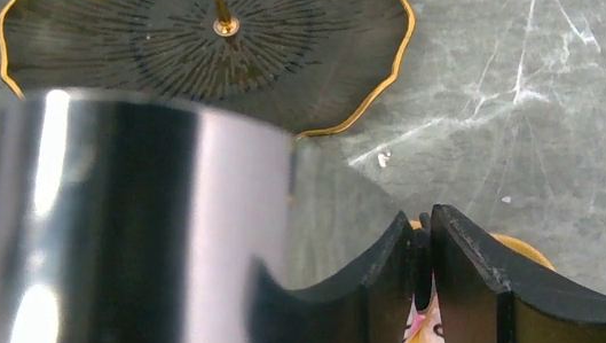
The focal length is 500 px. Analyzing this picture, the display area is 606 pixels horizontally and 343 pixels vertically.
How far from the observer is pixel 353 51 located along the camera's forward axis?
0.305 meters

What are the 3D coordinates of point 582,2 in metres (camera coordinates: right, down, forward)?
(0.203, -0.123, 0.337)

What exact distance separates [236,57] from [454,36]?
0.487ft

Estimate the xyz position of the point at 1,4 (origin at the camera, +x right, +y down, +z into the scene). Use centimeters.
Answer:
(-20.8, -11.7, 36.3)

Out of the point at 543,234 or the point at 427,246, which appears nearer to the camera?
the point at 427,246

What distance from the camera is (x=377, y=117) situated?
310mm

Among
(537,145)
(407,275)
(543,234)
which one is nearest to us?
(407,275)

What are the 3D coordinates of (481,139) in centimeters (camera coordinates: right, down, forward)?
(11.2, -2.0, 30.0)

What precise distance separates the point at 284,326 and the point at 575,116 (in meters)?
0.299

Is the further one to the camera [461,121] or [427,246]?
[461,121]

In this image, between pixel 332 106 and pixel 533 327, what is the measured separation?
23.3cm

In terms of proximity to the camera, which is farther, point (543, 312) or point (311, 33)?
point (311, 33)

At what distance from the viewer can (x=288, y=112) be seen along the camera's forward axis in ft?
1.000

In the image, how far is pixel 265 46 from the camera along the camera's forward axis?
32.9 cm

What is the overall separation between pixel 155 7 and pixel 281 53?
95 millimetres

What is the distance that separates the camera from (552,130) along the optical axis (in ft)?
0.981

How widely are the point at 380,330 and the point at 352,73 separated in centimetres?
22.3

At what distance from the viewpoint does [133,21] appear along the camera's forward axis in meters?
0.340

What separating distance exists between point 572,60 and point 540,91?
0.120 ft

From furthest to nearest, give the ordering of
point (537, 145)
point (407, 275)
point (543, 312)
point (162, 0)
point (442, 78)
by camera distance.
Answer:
point (162, 0)
point (442, 78)
point (537, 145)
point (407, 275)
point (543, 312)

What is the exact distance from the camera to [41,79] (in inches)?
11.80

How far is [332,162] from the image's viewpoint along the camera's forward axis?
29.4 centimetres

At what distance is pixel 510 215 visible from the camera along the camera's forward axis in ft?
0.917
